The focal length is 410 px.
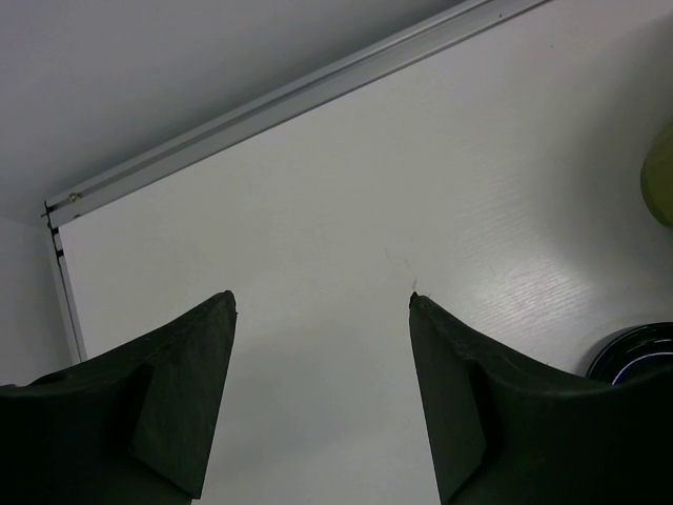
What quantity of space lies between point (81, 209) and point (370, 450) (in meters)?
0.420

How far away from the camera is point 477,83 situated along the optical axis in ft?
1.360

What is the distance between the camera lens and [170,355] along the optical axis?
92 millimetres

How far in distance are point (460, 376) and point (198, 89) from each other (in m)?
0.444

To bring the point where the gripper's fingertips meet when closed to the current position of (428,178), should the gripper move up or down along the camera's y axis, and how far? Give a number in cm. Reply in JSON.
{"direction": "up", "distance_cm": 9.2}

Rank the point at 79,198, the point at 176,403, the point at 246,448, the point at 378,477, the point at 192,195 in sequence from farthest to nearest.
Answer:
1. the point at 79,198
2. the point at 192,195
3. the point at 246,448
4. the point at 378,477
5. the point at 176,403

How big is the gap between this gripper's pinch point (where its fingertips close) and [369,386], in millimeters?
257

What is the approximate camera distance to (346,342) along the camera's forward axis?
39.2cm

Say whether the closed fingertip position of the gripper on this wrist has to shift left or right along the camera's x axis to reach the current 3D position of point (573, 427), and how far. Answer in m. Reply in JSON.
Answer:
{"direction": "right", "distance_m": 0.035}

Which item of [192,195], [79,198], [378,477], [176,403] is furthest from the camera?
[79,198]

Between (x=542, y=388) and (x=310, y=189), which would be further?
(x=310, y=189)

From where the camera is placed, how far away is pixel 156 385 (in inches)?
3.29

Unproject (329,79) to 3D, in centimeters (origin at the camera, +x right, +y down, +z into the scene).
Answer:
(-1.2, -19.0, 45.0)

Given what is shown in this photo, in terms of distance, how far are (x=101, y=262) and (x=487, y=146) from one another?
42.8 centimetres

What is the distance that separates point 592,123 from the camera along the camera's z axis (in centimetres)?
38.8

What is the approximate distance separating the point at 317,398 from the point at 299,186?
21.1 centimetres

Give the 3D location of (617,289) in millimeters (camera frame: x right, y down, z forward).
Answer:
(244, 32, 359)

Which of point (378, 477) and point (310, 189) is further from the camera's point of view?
point (310, 189)

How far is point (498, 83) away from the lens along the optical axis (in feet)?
1.347

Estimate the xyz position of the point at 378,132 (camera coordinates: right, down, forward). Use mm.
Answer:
(39, -125, 424)

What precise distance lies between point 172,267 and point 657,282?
1.514 feet

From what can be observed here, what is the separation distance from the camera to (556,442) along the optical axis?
5.4cm

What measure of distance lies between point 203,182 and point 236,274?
0.362ft

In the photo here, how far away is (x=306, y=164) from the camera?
432 mm

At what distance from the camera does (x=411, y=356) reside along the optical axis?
380 mm

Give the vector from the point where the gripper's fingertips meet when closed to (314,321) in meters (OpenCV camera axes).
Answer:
(-0.018, 0.048, 0.251)

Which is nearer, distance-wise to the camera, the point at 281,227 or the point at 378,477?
the point at 378,477
